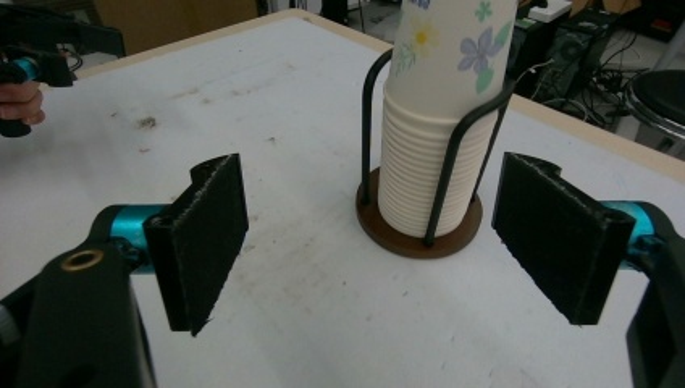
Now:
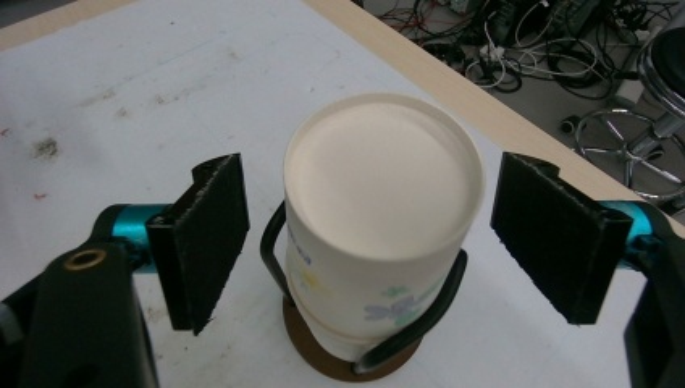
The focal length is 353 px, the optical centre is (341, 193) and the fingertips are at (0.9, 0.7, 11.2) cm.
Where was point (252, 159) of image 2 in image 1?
[316, 124]
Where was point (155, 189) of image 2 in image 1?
[237, 144]
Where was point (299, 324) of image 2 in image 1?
[373, 215]
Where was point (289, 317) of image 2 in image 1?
[363, 216]
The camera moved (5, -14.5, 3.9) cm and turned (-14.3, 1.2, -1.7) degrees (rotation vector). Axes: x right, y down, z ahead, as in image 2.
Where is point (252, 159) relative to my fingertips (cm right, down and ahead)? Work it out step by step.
In image 1: (316, 124)
Lens distortion: small
Corrected for the turn = (316, 124) rotated by (14.3, -1.2, 1.7) degrees = (310, 25)
Parallax in y = 25 - 159 = -134 px
Pixels from centre = 25 - 193 = -168 px
Depth = (focal length * move down - pixels from centre * move ahead) / parallax = (353 * (-14.5) - (-168) * 3.9) / (-134) = (-5118.5 - (-655.2)) / (-134) = -4463.3 / (-134) = 33.3 cm
Right of the camera = (x - centre x) * depth / focal length = (252 - 341) * 33.3 / 353 = -8.4 cm
Down from the camera = (y - centre y) * depth / focal length = (159 - 193) * 33.3 / 353 = -3.2 cm
From the fingertips = (right, down, depth) - fingertips = (-8.4, -3.2, 33.3) - (0.9, 0.7, 11.2) = (-9.3, -3.9, 22.1) cm
Between the fingers? no
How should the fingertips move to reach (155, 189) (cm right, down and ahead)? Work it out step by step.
In image 1: (237, 144)
Lens distortion: small
Corrected for the turn = (237, 144) rotated by (14.3, -1.2, 1.7) degrees = (224, 45)
Parallax in y = 45 - 189 = -144 px
Pixels from centre = 45 - 193 = -148 px
Depth = (focal length * move down - pixels from centre * move ahead) / parallax = (353 * (-14.5) - (-148) * 3.9) / (-144) = (-5118.5 - (-577.2)) / (-144) = -4541.3 / (-144) = 31.5 cm
Right of the camera ≈ -16.8 cm
Down from the camera ≈ -0.3 cm
From the fingertips = (right, down, depth) - fingertips = (-16.8, -0.3, 31.5) - (0.9, 0.7, 11.2) = (-17.7, -1.0, 20.3) cm
Between the fingers? no
